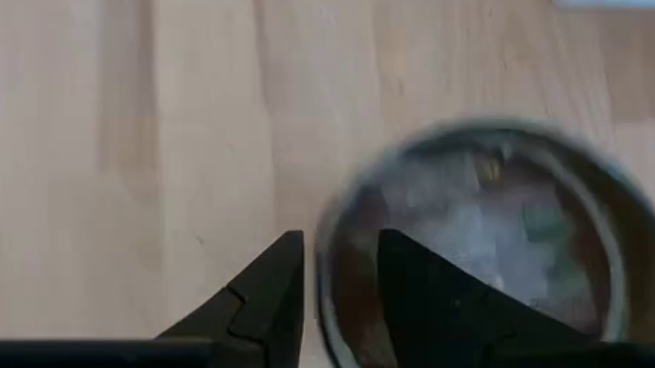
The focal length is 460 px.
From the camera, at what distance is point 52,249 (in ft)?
0.603

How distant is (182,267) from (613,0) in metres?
0.214

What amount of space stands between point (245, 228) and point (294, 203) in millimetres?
23

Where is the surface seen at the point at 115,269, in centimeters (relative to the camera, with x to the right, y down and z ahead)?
(-8.9, 3.6, 18.4)

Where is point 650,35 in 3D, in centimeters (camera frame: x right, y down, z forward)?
(13.5, -6.2, 19.7)

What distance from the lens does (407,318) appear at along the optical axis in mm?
86

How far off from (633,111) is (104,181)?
223mm

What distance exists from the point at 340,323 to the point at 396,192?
3.6cm

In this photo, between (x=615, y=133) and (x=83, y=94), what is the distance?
0.739 feet

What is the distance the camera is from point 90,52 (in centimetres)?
19.1

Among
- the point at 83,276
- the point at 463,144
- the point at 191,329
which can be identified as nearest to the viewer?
the point at 191,329

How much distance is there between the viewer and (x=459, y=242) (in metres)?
0.119

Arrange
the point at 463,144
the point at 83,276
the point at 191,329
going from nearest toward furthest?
the point at 191,329, the point at 463,144, the point at 83,276

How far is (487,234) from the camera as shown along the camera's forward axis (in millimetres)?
119

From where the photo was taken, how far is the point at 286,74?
191 millimetres

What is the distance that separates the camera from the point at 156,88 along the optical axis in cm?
19.0

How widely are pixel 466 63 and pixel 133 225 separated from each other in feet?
0.513

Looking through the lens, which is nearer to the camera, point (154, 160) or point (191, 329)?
point (191, 329)

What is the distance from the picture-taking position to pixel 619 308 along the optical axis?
0.117 meters

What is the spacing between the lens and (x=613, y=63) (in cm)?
19.5

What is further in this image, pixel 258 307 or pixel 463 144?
pixel 463 144

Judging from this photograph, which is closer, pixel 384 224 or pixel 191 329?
pixel 191 329

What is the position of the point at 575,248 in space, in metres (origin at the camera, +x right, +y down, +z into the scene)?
(0.062, 0.016, 0.118)
